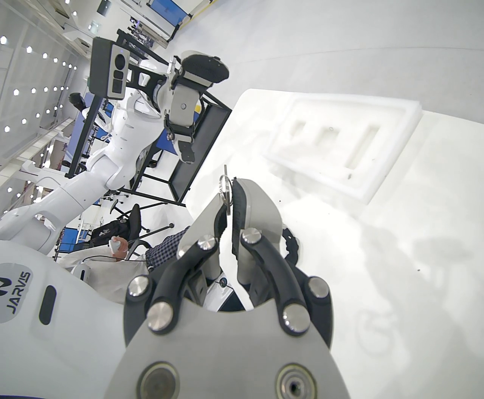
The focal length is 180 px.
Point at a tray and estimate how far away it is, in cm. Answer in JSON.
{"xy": [340, 113], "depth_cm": 40.9}
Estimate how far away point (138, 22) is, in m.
4.648
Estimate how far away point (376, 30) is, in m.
1.050
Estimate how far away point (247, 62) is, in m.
2.059
